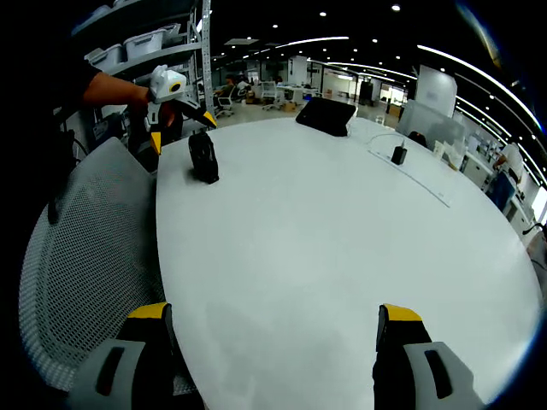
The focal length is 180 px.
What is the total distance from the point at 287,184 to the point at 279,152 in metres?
0.142

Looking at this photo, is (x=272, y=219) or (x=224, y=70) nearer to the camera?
(x=272, y=219)

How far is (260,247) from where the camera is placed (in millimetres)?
227

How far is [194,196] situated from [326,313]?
0.276 metres

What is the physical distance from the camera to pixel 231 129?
58.6 cm

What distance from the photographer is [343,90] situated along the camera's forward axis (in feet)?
14.204

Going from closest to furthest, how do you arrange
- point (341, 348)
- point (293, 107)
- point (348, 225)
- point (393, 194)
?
point (341, 348)
point (348, 225)
point (393, 194)
point (293, 107)

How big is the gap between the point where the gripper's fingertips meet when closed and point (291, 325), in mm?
58

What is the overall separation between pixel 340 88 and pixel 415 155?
5.493 meters

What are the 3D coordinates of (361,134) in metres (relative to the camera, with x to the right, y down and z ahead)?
(0.345, -0.325, 0.609)

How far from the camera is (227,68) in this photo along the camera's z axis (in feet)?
12.856

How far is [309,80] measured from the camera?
431.0cm

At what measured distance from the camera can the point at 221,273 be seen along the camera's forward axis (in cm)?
19.8

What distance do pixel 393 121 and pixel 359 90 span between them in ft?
5.238

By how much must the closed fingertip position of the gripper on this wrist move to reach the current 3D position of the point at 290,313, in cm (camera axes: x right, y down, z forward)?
(1.1, 3.7, 4.1)

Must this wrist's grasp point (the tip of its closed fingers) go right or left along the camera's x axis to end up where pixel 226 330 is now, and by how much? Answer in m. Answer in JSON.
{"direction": "left", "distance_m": 0.052}

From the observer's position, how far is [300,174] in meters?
0.354

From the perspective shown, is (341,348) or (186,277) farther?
(186,277)

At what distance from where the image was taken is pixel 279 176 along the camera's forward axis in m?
0.347

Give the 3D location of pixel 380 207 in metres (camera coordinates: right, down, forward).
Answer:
(0.192, -0.016, 0.290)

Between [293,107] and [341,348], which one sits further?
[293,107]

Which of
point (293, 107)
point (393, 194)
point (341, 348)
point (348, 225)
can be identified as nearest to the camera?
point (341, 348)

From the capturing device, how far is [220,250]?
0.221 meters

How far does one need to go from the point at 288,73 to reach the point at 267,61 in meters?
0.771

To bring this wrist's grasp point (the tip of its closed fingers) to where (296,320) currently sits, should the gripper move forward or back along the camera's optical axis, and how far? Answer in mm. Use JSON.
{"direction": "forward", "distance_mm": 35}

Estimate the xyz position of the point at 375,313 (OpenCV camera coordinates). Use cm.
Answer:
(11.2, 10.9, 15.9)

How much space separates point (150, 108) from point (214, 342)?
1.379ft
